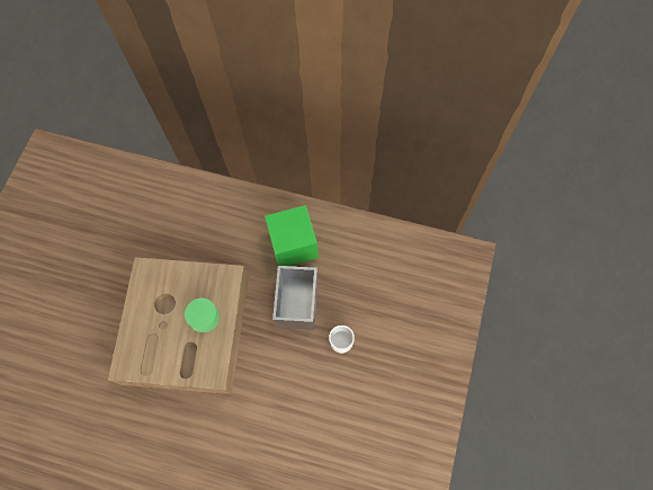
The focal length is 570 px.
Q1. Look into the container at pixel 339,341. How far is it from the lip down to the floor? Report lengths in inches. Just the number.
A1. 0.9

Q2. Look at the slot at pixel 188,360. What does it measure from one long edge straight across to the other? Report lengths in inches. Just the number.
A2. 0.7

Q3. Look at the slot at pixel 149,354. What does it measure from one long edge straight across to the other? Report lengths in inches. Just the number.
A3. 0.6

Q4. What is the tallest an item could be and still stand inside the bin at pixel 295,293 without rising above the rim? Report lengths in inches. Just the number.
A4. 1.7

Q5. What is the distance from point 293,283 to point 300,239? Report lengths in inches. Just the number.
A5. 2.9

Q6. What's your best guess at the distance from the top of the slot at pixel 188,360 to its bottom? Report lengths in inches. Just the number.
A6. 0.6

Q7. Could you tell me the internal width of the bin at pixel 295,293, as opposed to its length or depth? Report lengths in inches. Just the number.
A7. 1.8

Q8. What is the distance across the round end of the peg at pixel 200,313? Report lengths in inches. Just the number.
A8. 1.6

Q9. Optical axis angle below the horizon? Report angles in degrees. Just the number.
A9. 69

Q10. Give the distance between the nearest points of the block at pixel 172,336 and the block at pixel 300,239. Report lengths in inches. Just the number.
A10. 1.8

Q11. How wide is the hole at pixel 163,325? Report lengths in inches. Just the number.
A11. 0.5

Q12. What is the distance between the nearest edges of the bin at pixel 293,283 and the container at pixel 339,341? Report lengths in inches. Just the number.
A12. 1.0

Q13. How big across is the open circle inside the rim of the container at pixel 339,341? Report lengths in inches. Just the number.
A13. 1.2

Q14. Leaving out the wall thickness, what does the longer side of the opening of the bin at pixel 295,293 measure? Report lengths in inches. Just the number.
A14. 2.7

